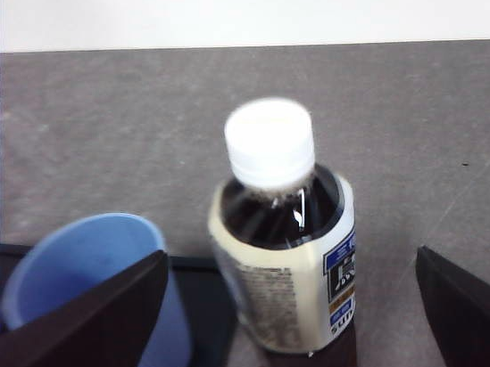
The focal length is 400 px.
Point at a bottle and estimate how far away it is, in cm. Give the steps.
Location: (281, 217)
Endpoints: (209, 227), (353, 227)
Apparent size = 353 - 209 = 144 px
Physical size ≈ 5.6 cm
Depth = focal length · physical size / apparent size = 400 · 5.6 / 144 = 15.6 cm
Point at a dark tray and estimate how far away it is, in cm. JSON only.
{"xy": [210, 311], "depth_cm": 30.8}
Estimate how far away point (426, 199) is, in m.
0.378
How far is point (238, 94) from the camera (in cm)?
54.2
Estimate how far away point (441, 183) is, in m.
0.392
